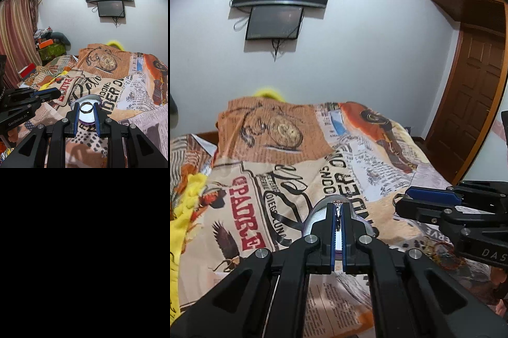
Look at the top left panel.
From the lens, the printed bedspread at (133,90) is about 27.4cm away.
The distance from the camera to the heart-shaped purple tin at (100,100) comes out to 24.2cm.
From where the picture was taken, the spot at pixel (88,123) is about 19.7cm away.
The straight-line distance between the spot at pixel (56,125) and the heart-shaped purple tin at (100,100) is 19.1cm.
